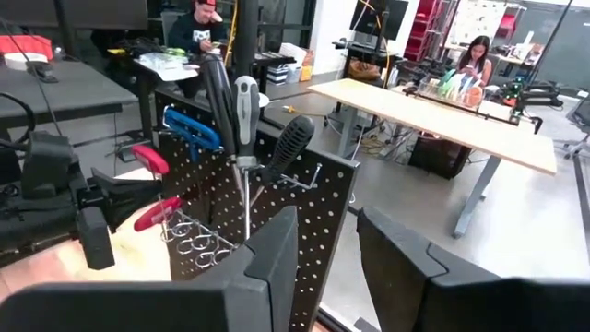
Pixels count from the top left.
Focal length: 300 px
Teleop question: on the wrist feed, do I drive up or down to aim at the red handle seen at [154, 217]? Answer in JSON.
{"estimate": "down"}
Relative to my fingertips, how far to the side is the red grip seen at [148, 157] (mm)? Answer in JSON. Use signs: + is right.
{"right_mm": -195}
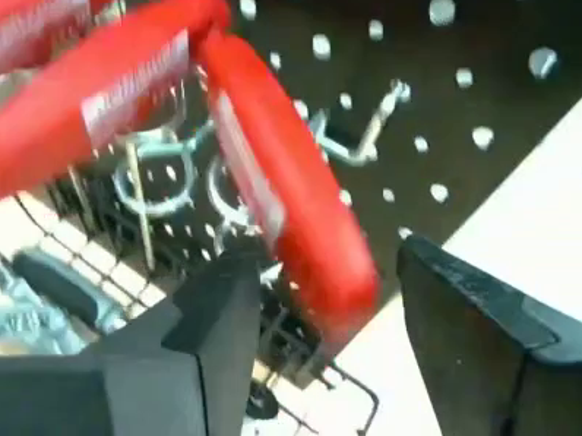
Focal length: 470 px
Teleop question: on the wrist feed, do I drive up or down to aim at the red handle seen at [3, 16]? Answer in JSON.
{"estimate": "up"}
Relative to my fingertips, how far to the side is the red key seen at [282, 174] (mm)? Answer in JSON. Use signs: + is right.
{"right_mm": -11}
